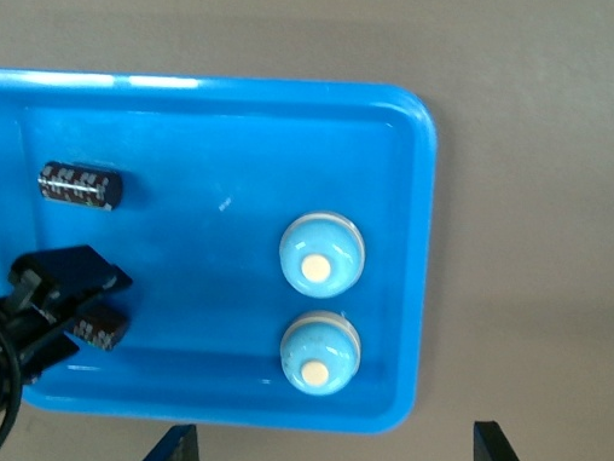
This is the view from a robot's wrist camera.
Prompt: Tell the distance of the fingers tips to the bells @ column 322, row 254.
a: 11.1 inches b: 6.8 inches
Response: b

